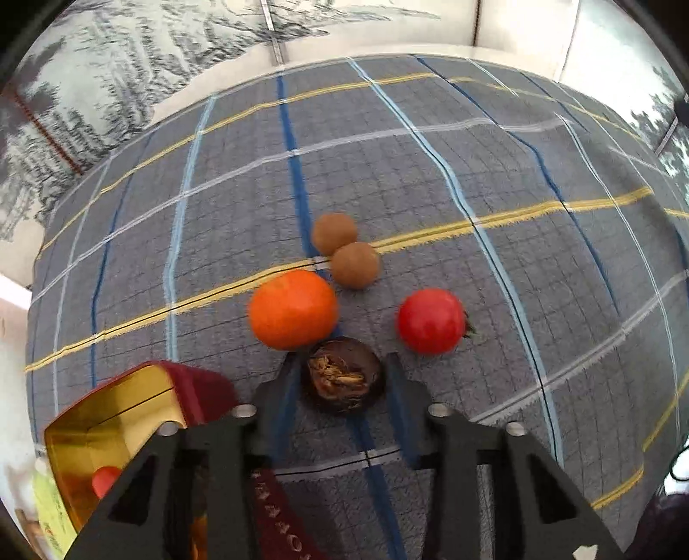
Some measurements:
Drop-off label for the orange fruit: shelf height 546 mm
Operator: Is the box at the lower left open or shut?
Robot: It's open.
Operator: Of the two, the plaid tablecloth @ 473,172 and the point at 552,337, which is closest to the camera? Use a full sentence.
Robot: Of the plaid tablecloth @ 473,172 and the point at 552,337, the one in front from the camera's view is the point at 552,337.
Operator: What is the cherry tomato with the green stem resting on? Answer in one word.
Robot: Tablecloth
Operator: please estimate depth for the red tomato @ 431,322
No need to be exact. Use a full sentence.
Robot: Along the camera's viewing axis, the red tomato @ 431,322 is 11 cm out.
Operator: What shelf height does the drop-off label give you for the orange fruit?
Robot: 546 mm
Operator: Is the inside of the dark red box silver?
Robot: No, it's gold.
